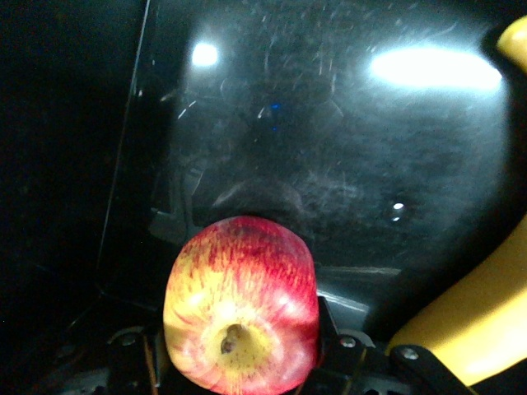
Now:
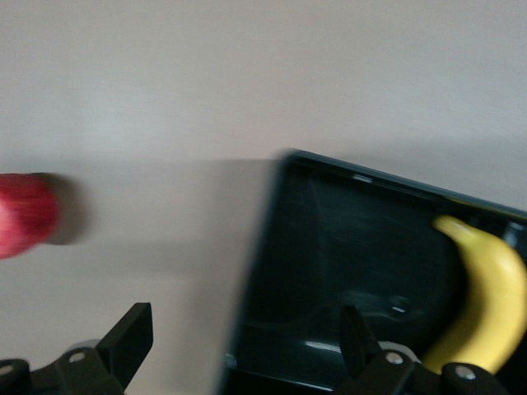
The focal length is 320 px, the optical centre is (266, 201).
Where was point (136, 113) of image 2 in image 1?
out of view
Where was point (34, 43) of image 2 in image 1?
out of view
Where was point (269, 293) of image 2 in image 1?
[167, 171]
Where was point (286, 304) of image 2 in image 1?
[196, 195]
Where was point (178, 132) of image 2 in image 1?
out of view
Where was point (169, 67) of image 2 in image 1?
out of view
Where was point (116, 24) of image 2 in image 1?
out of view
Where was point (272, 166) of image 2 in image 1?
out of view
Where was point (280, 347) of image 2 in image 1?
hidden
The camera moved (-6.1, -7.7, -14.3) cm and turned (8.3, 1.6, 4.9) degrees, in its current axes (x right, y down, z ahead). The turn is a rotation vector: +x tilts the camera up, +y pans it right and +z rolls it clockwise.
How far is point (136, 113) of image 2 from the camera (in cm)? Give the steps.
In image 1: out of view, so can't triangulate
Estimated depth ~ 28.4 cm
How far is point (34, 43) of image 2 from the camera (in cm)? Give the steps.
In image 1: out of view, so can't triangulate
Estimated depth ~ 27.4 cm
